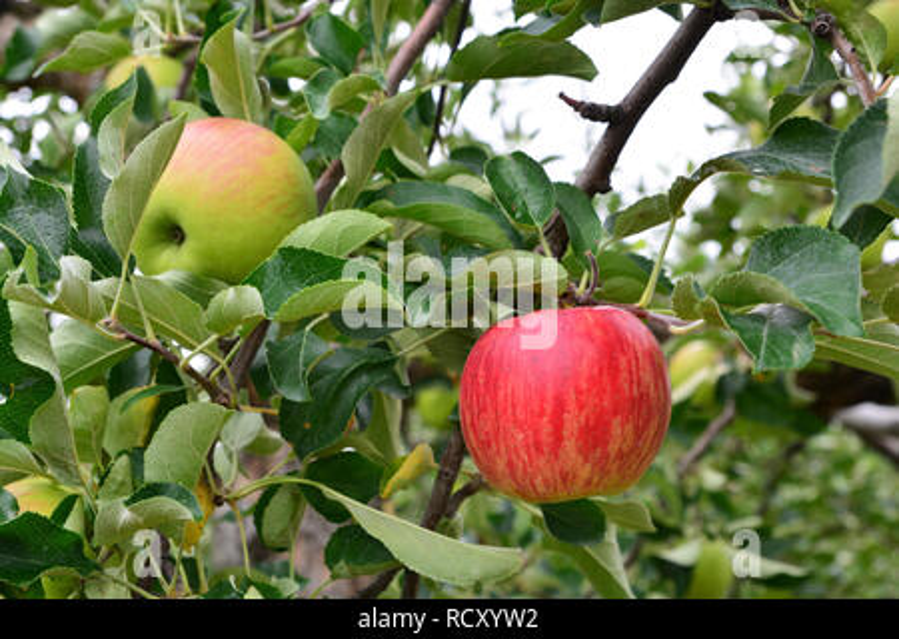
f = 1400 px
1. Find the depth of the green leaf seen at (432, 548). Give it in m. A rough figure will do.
It's about 0.50m away.
